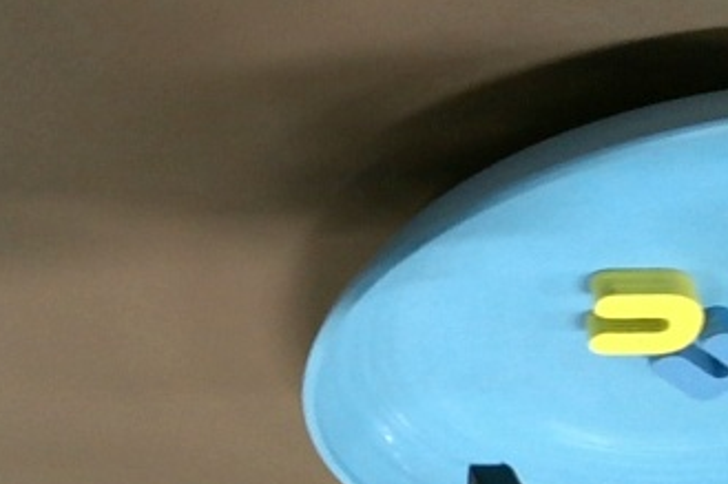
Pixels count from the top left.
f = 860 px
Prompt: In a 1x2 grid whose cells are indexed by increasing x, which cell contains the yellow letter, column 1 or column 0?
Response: column 1

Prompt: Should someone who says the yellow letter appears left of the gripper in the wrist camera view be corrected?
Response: yes

